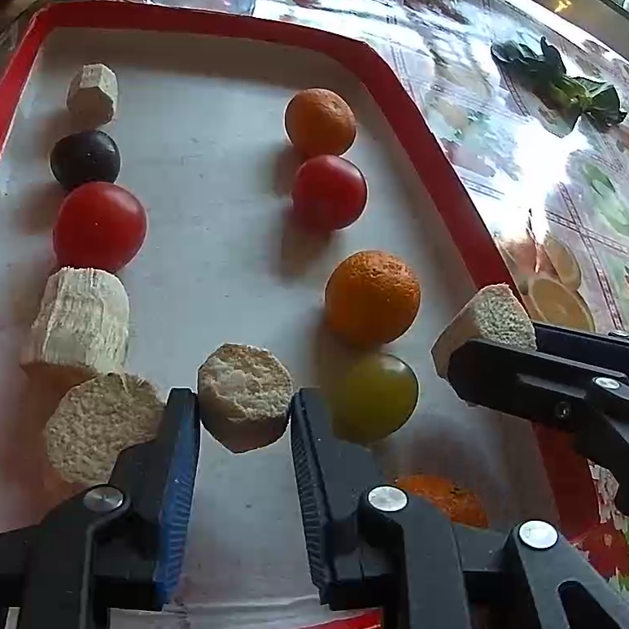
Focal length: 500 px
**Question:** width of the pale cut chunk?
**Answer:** 2 centimeters

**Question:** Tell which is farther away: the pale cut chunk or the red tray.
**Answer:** the red tray

